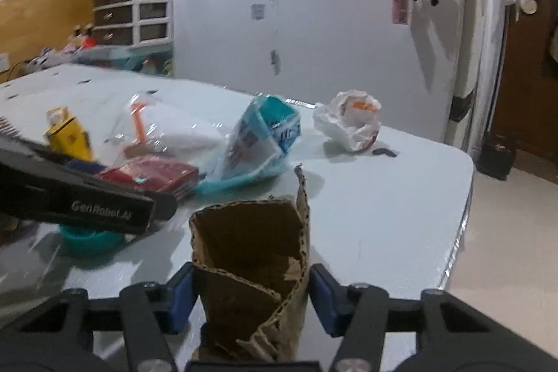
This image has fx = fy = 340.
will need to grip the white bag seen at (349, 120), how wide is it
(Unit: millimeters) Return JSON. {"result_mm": 66}
